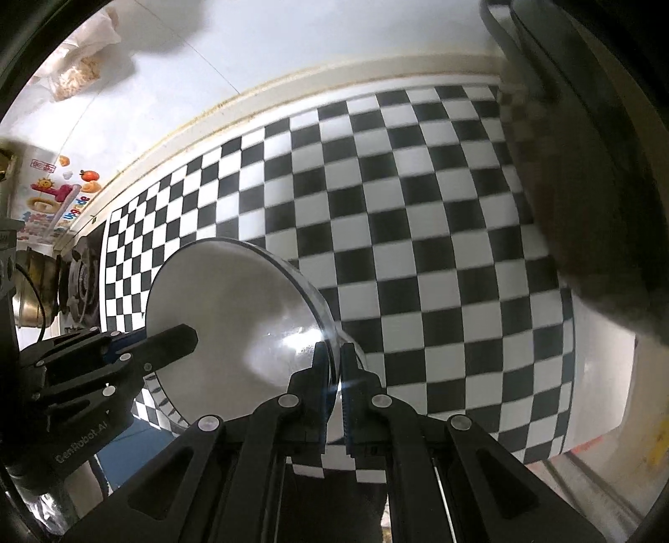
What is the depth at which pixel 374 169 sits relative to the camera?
26.9 centimetres

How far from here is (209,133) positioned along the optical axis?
1.154 ft

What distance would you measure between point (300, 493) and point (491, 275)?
1.233ft

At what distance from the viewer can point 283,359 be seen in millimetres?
150

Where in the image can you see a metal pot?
(27, 290)

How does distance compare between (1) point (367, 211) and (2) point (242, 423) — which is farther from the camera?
(1) point (367, 211)

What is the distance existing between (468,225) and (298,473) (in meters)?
0.370

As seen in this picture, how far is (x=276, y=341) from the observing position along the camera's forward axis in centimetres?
14.9

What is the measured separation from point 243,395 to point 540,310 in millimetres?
290

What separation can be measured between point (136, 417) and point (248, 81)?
0.671 m

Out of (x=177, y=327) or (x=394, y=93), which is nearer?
(x=177, y=327)

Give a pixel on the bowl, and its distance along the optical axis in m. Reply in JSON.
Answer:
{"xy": [234, 317], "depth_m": 0.146}

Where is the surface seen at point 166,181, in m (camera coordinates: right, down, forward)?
(-0.304, -0.187, 0.374)

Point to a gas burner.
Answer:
(82,287)

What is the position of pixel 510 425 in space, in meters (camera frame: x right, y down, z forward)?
(0.202, 0.161, 0.204)

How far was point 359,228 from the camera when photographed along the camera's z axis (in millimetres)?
270

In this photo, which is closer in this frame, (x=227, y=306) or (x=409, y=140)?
(x=227, y=306)

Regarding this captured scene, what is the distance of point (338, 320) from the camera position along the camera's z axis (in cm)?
27.2

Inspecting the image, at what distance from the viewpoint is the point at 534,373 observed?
0.202 meters

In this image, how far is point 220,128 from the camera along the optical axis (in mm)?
345
